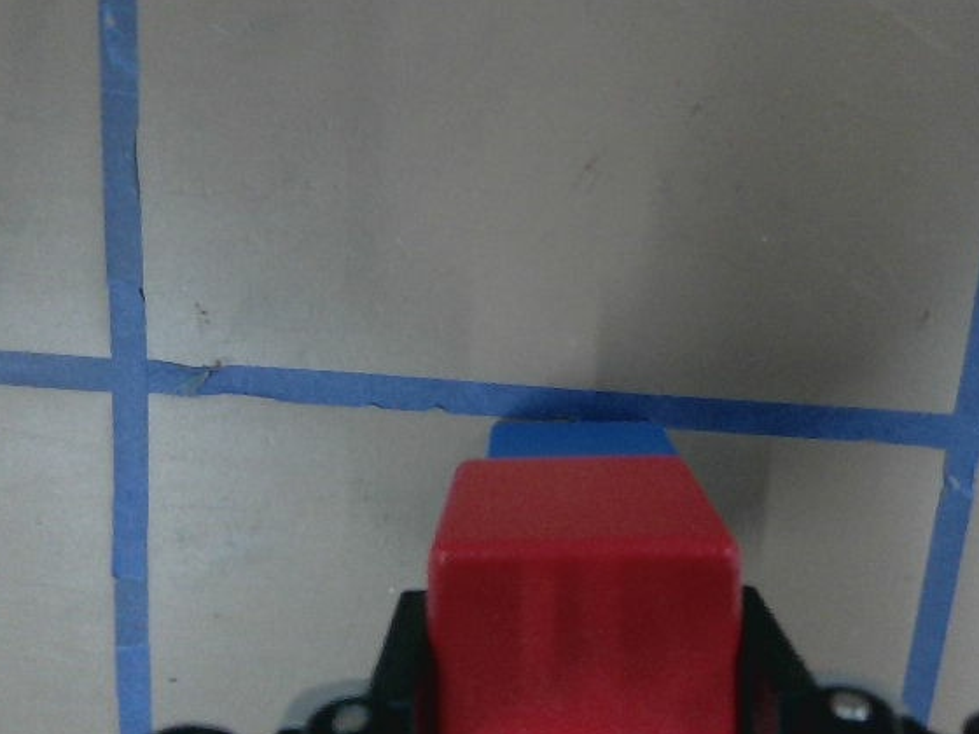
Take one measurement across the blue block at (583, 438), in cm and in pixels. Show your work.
True size ≈ 4.8 cm
Edge pixels: (488, 440), (668, 437)
Size in the image = sqrt((668 - 488)^2 + (440 - 437)^2) = 180 px
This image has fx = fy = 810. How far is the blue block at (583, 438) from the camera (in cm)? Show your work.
Depth = focal length * true size / size in the image = 810 * 4.8 / 180 = 21.6 cm
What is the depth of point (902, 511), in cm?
23.5
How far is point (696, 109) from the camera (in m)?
0.213
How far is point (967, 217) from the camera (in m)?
0.218
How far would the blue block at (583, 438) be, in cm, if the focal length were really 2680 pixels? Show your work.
Depth = focal length * true size / size in the image = 2680 * 4.8 / 180 = 71.5 cm
